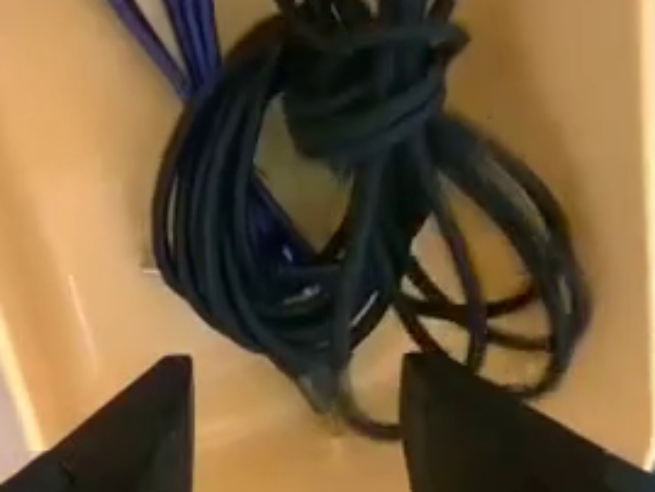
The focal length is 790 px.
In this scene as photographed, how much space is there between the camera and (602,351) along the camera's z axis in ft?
0.647

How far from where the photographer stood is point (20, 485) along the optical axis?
6.4cm

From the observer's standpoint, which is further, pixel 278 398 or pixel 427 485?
pixel 278 398

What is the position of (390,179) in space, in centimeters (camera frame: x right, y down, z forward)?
(1.5, -1.7, 20.1)

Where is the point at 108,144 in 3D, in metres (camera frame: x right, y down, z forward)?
(-0.059, -0.027, 0.203)

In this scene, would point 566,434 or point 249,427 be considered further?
point 249,427

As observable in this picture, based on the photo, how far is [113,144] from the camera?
0.203 meters

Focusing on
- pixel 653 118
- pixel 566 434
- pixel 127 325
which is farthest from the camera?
pixel 127 325

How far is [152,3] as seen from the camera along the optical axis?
197 millimetres

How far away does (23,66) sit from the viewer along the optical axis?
0.622 feet

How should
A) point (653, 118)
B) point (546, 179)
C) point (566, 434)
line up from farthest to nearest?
1. point (546, 179)
2. point (653, 118)
3. point (566, 434)

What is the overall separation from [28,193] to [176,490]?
0.137 meters

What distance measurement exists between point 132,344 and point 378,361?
0.078 m

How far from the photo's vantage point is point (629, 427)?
199mm

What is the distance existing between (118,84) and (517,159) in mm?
102

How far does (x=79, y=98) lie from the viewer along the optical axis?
0.646 feet

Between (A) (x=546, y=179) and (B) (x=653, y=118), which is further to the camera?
(A) (x=546, y=179)

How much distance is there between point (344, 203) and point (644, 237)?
3.22 inches

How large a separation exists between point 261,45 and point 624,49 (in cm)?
7.9

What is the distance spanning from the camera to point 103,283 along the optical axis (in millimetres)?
213

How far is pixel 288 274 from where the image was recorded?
0.210 meters

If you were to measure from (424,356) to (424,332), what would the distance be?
0.122 meters

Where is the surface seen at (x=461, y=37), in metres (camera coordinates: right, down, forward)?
(0.028, -0.045, 0.177)
